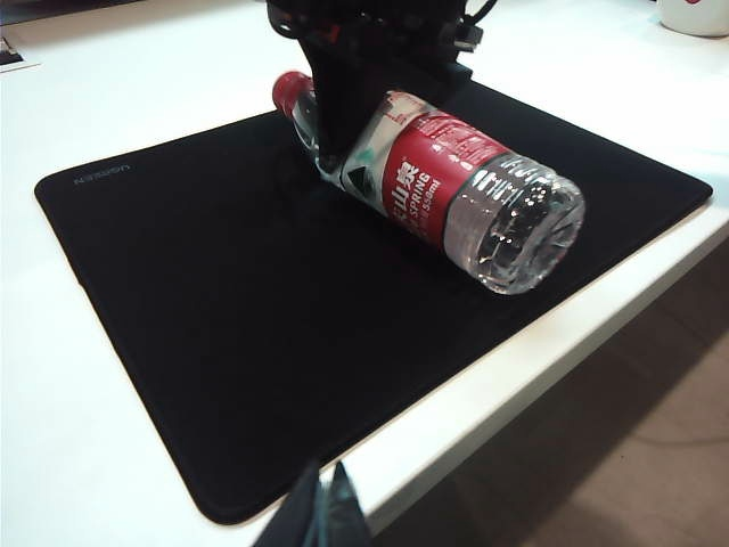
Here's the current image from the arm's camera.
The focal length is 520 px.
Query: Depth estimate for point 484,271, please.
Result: 9.3 in
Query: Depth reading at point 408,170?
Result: 10.2 in
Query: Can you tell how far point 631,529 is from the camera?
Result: 32.4 in
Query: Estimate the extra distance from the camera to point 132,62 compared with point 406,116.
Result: 9.7 in
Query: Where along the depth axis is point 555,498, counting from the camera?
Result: 33.8 in
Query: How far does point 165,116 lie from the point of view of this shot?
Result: 16.8 in
